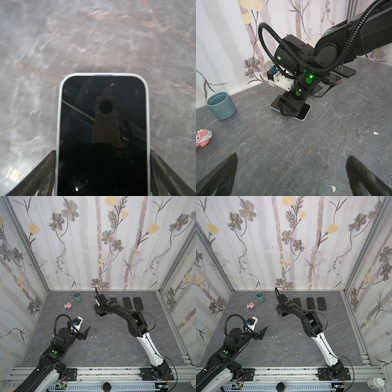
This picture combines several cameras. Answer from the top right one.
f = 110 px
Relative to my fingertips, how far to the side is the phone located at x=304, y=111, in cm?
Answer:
right: 5.1
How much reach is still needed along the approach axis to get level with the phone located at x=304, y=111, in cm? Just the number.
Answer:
27.3
